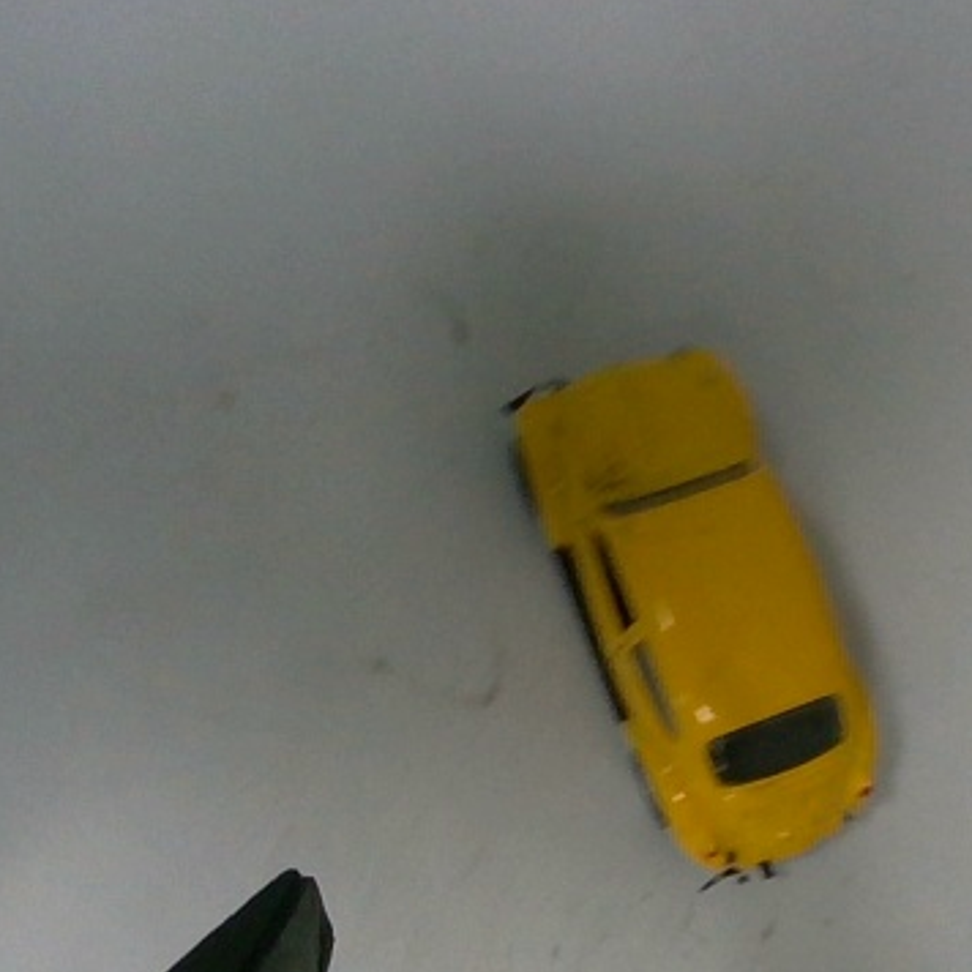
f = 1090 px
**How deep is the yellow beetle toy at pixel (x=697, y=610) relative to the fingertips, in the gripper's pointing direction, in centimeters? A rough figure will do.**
9 cm

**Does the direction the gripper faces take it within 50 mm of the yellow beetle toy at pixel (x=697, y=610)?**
Yes

